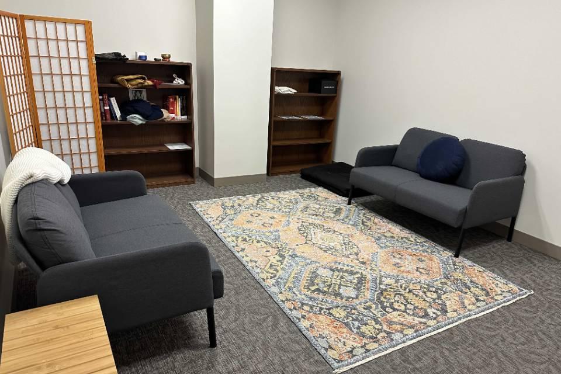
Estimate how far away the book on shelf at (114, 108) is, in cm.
370.5
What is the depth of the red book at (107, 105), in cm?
368.8
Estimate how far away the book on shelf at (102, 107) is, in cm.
369.5
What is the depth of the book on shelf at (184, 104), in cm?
414.1
